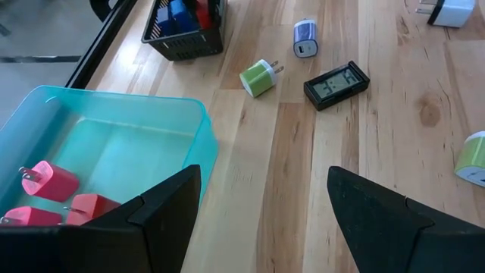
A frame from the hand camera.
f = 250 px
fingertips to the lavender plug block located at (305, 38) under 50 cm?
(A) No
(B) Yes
(B) Yes
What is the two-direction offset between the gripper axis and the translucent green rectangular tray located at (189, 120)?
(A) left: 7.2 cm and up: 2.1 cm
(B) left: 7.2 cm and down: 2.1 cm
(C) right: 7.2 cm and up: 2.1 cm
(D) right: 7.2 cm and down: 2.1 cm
(B) left: 7.2 cm and down: 2.1 cm
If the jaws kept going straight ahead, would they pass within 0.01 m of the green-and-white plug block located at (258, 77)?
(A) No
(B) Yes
(A) No
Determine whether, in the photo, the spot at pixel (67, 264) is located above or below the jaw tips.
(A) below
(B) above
(A) below
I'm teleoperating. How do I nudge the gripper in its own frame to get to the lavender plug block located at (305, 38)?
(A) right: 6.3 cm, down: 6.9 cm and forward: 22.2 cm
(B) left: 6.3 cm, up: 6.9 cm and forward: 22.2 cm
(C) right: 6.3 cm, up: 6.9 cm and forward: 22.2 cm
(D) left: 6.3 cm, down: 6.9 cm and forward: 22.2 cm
(C) right: 6.3 cm, up: 6.9 cm and forward: 22.2 cm
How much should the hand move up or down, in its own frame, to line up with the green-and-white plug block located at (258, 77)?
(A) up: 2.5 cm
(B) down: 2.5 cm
(A) up: 2.5 cm
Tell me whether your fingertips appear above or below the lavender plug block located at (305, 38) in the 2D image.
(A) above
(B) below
(B) below
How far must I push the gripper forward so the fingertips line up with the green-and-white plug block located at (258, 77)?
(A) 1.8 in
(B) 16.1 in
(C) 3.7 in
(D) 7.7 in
(D) 7.7 in
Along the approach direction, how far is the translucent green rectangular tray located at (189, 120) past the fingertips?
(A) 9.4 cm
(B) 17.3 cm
(B) 17.3 cm
